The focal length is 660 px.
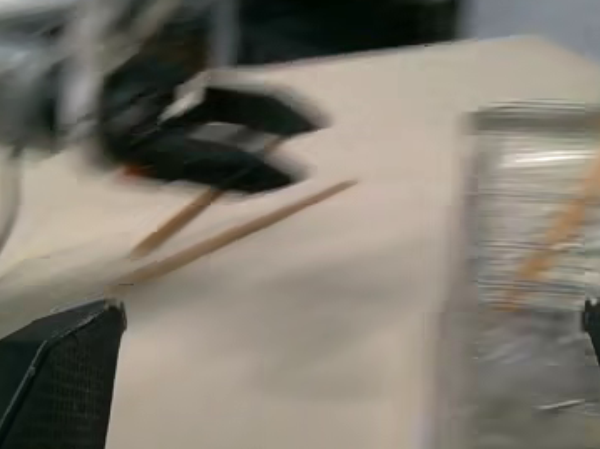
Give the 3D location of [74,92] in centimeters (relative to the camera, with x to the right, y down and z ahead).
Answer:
(-11.7, -6.9, 34.4)

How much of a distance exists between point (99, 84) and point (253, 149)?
86 millimetres

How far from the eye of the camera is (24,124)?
1.159 feet

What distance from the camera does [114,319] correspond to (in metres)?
0.094

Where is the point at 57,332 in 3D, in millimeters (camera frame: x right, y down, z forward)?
(-29, 13, 76)

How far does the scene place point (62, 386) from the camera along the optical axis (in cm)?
7.2

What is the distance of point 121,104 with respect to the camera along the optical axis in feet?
1.118

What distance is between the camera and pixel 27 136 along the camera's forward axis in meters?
0.359

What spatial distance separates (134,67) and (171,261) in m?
0.161

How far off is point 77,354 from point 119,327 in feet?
0.059

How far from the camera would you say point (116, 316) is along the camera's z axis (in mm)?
95

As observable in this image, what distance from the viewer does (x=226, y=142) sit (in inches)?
14.07

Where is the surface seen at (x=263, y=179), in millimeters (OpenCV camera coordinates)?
(-19, -23, 355)

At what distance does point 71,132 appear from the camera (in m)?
0.352

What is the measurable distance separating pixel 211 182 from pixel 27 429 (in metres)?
0.295

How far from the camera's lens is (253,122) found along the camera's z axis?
379mm
